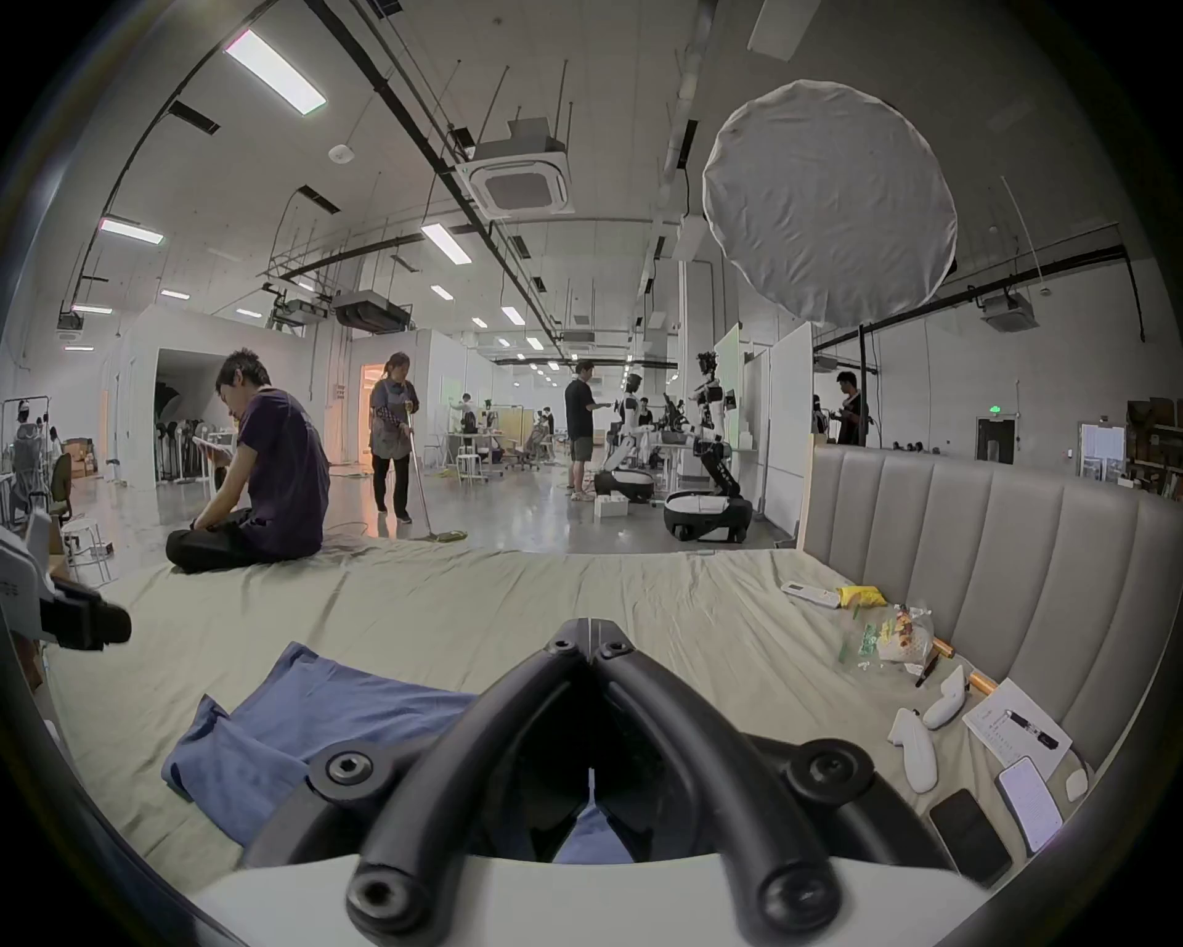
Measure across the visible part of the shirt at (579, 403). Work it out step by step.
Actual size ~ 73.9 cm
Edges: (578, 378), (582, 437)
Size in pixels = sqrt((582 - 578)**2 + (437 - 378)**2) = 59 px
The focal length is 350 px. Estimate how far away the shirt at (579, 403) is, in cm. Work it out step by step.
Distance = focal length * actual size / size in pixels = 350 * 73.9 / 59 = 438.4 cm
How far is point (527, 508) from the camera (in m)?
3.88
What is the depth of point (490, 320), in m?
7.41
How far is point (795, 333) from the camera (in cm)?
245.6
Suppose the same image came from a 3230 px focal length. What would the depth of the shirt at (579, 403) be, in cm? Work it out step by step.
Distance = focal length * actual size / size in pixels = 3230 * 73.9 / 59 = 4045.7 cm
